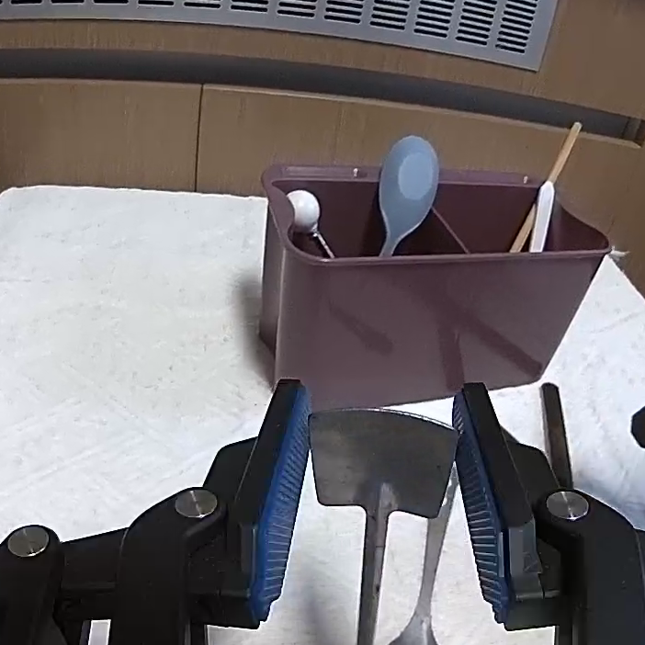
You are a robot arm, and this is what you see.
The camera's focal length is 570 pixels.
Pushing the white handle rightward: does that bring it nearer the image centre? No
If you counted objects on each side of the photo's vertical midline, which side's count, right or left, would include the white handle? Right
